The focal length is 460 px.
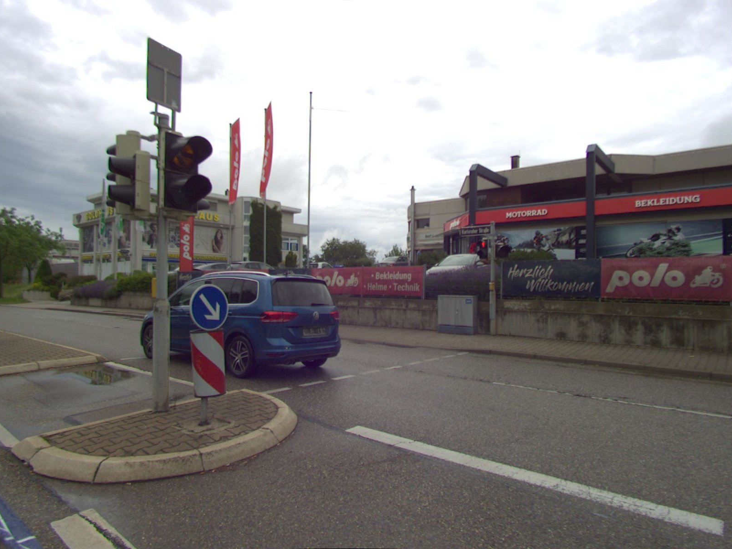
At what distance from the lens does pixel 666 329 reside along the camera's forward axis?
10.4 metres

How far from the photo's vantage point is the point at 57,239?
6953 cm

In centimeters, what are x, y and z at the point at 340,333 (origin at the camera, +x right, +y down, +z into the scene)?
(-36, 82, 651)

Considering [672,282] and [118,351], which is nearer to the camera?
[118,351]

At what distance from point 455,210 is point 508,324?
28.7m

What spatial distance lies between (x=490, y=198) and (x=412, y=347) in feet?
89.0

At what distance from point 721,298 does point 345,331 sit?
857cm

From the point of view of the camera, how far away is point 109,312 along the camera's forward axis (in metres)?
25.7

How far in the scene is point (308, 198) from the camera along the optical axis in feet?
61.2

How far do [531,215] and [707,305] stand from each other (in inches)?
749

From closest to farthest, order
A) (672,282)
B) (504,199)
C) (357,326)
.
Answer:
(357,326)
(672,282)
(504,199)

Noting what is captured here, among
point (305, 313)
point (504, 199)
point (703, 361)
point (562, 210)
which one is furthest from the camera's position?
point (504, 199)

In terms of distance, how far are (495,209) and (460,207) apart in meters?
10.0

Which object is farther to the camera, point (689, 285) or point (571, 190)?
point (571, 190)

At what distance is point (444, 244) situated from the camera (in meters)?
40.8

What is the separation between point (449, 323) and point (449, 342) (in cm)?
115

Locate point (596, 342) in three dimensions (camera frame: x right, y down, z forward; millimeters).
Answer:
(5577, 1605, 11249)

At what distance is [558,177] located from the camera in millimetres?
33037

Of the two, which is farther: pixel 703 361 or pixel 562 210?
pixel 562 210

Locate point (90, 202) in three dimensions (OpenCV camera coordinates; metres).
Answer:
(-35.98, -9.17, 58.52)

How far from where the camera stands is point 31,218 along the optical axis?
6688 cm

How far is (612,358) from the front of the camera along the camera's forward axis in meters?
9.48

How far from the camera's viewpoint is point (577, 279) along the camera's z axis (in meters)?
11.8
